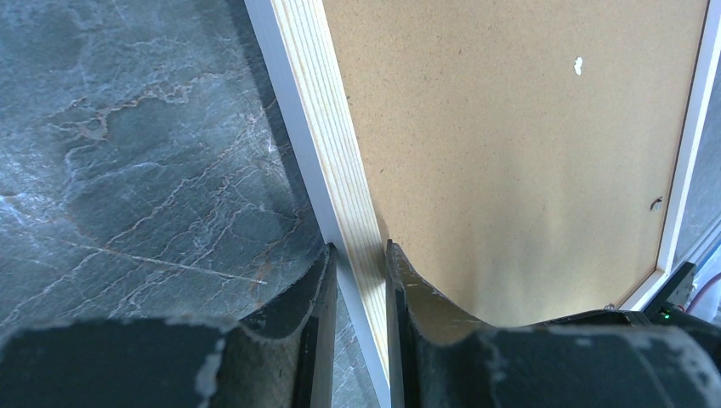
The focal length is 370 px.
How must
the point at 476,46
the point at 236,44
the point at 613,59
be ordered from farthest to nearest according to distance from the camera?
the point at 613,59 → the point at 476,46 → the point at 236,44

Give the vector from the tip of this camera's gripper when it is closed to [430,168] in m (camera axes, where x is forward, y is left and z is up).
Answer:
(0.012, -0.030, 0.034)

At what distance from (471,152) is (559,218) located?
4.24 inches

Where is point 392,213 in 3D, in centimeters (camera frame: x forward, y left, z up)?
(15.7, -1.1, -0.3)

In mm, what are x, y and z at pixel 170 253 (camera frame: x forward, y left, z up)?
(120, 64, -16)

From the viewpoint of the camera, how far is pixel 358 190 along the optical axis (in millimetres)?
132

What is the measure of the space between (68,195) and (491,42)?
0.163 m

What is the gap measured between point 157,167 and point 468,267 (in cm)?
15.3

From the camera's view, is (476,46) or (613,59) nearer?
(476,46)

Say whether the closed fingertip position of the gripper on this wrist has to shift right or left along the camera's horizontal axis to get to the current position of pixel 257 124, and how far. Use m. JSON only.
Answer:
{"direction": "left", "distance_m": 0.034}

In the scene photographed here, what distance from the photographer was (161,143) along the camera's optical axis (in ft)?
0.357

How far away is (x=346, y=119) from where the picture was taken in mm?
122

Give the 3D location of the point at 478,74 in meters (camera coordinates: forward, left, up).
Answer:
(0.160, -0.049, 0.057)

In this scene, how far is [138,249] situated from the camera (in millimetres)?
114

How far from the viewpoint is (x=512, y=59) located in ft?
0.556

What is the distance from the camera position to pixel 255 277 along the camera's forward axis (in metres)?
0.139

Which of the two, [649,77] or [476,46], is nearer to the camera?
[476,46]

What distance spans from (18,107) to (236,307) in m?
0.087

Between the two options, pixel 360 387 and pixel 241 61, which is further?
pixel 241 61

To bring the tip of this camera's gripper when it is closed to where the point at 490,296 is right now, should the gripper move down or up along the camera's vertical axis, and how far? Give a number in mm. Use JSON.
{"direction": "down", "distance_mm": 36}

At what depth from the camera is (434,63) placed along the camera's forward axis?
0.476 ft

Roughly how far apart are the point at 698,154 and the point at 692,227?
0.117 m

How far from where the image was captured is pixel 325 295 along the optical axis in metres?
0.091

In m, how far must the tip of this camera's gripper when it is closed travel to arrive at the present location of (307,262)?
0.023

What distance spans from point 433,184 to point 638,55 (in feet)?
0.598

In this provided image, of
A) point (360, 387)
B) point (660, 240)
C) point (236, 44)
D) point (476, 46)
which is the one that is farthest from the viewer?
point (660, 240)

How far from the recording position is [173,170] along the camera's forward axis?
0.113 m
